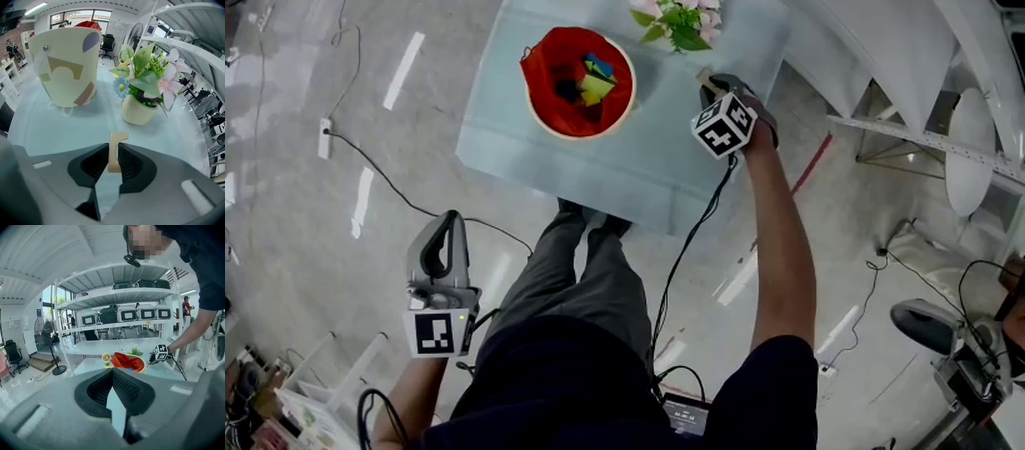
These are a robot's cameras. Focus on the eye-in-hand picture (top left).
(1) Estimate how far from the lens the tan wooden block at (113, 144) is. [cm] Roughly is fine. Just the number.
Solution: 11
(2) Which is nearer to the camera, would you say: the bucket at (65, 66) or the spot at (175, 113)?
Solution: bucket at (65, 66)
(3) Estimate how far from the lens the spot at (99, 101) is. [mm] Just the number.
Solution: 219
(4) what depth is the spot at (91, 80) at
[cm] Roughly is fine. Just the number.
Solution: 16
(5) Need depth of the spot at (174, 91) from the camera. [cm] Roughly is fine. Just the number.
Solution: 8
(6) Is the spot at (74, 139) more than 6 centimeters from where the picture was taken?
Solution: Yes
